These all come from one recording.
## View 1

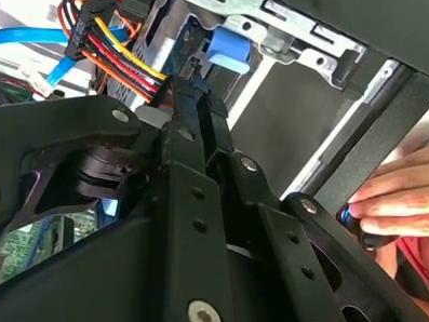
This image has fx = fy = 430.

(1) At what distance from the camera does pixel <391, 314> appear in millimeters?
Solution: 98 millimetres.
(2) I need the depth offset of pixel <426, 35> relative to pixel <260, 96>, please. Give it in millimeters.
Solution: -122 millimetres.
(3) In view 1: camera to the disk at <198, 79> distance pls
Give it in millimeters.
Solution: 168 millimetres.
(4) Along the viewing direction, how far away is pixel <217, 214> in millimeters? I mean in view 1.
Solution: 90 millimetres.
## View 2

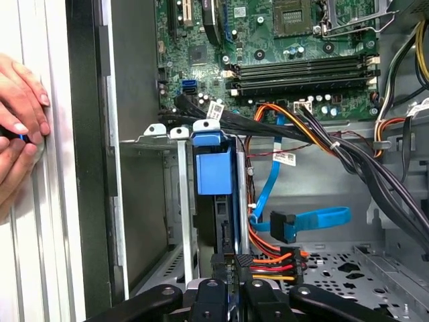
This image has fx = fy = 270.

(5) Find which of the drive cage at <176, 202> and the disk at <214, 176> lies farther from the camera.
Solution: The drive cage.
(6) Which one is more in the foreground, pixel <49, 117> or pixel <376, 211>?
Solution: Pixel <376, 211>.
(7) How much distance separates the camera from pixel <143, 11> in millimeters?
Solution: 273 millimetres.
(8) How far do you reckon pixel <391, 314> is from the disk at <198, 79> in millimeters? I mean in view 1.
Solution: 105 millimetres.
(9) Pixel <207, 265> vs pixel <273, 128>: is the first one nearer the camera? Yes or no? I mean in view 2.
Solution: Yes.
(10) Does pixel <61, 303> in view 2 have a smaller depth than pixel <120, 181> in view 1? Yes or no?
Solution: No.
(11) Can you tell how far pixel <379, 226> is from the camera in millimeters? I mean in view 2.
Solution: 305 millimetres.
